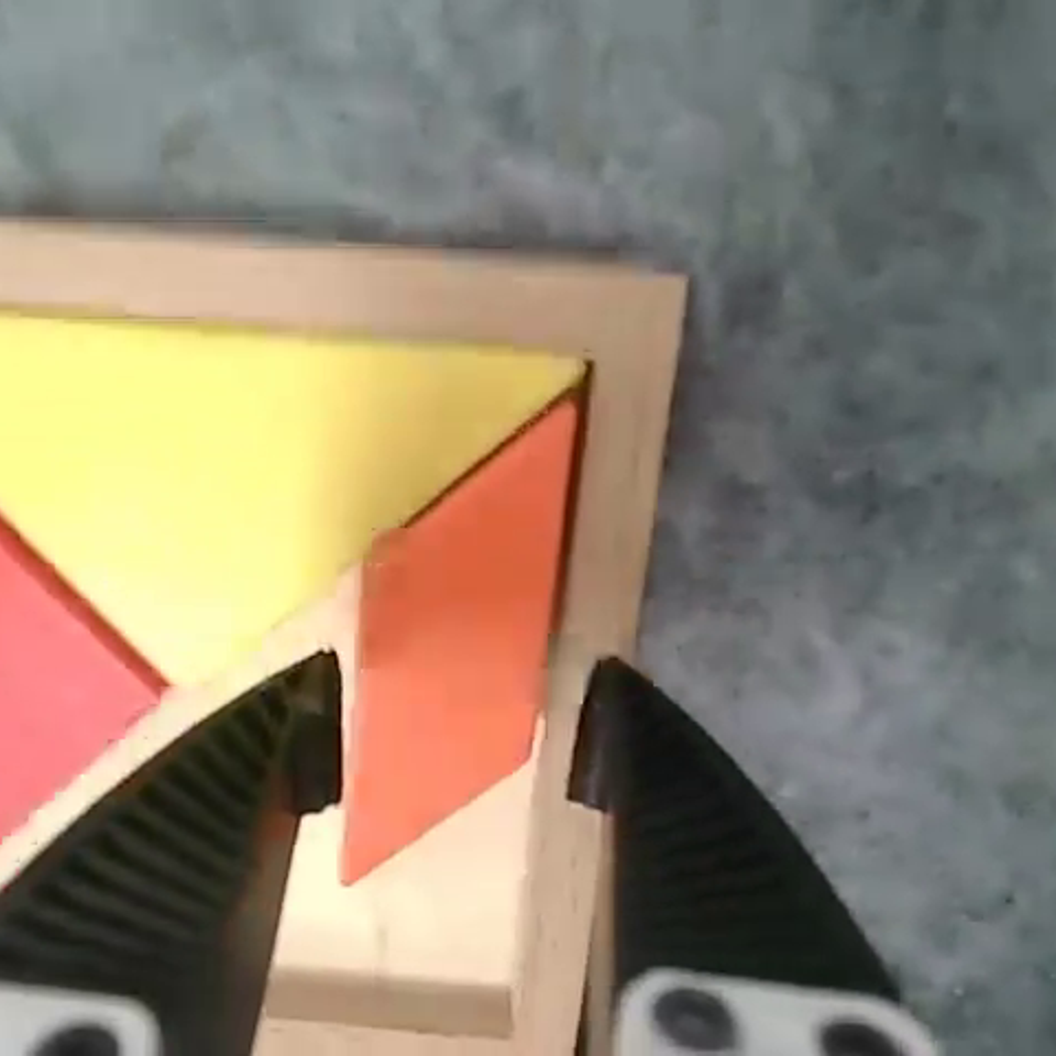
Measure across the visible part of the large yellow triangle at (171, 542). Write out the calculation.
Physical size ~ 4.8 cm
Opposite edges: (162, 673), (187, 324)
Size in pixels = sqrt((187 - 162)**2 + (673 - 324)**2) = 350 px
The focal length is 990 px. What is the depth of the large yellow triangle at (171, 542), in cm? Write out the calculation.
Distance = focal length * physical size / size in pixels = 990 * 4.8 / 350 = 13.6 cm
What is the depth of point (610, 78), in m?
0.122
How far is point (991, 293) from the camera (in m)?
0.126
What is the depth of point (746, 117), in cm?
12.2
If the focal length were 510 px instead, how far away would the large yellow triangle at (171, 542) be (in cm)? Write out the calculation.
Distance = focal length * physical size / size in pixels = 510 * 4.8 / 350 = 7.0 cm
